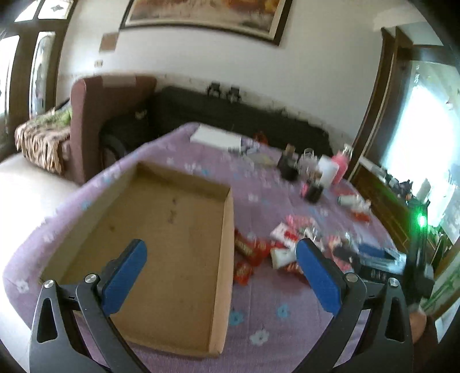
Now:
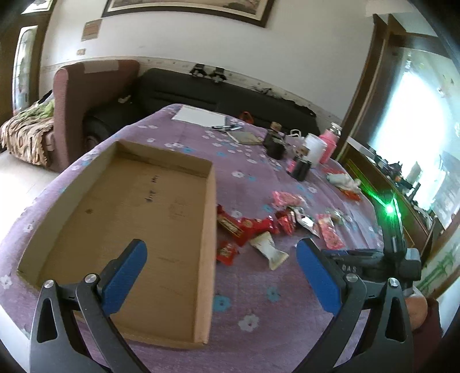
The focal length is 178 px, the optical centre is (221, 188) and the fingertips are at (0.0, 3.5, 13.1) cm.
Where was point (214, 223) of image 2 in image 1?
[232, 242]
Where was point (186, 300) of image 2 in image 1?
[203, 314]
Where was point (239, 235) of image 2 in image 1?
[253, 257]
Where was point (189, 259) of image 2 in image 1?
[206, 277]
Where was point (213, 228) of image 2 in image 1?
[231, 247]
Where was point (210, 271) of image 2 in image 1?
[227, 287]
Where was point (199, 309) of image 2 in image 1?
[216, 321]
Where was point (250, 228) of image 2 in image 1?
[264, 250]
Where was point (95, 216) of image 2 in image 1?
[117, 233]
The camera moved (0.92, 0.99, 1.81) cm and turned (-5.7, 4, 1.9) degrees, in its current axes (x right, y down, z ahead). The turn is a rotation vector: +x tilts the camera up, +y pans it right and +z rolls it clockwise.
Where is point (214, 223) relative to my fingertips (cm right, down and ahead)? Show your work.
In image 1: (232, 242)
Lens distortion: small
With the camera's turn undone = (232, 242) rotated by (5.7, -4, -1.9) degrees = (221, 223)
Parallax in x = 221 - 214 = 7 px, too small to triangulate
Depth by eye: about 21.9 cm
Right of the camera = (x - centre x) * depth / focal length = (214 - 221) * 21.9 / 178 = -0.9 cm
Down from the camera = (y - centre y) * depth / focal length = (223 - 188) * 21.9 / 178 = 4.3 cm
From the fingertips = (right, down, depth) - fingertips = (-0.9, 4.3, 21.9) - (0.0, 3.5, 13.1) = (-0.9, 0.8, 8.8) cm
Is that point where the fingertips would close? no
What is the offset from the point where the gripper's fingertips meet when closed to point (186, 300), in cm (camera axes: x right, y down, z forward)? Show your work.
In image 1: (203, 314)
Lens distortion: too large to triangulate
Depth by eye: about 16.0 cm
Right of the camera: about -3.7 cm
Down from the camera: about 12.0 cm
From the fingertips = (right, down, depth) - fingertips = (-3.7, 12.0, 16.0) - (0.0, 3.5, 13.1) = (-3.7, 8.5, 2.9) cm
Is that point where the fingertips would close? no
